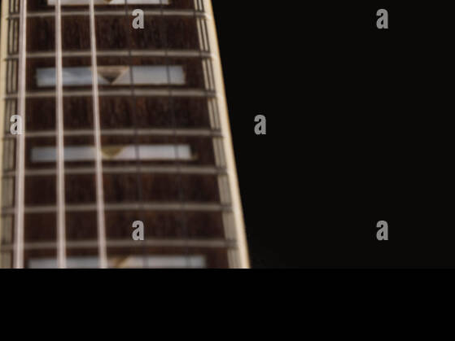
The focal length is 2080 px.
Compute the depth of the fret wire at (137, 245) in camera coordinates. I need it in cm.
around 43.6 cm
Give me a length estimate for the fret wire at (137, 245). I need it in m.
around 0.049 m
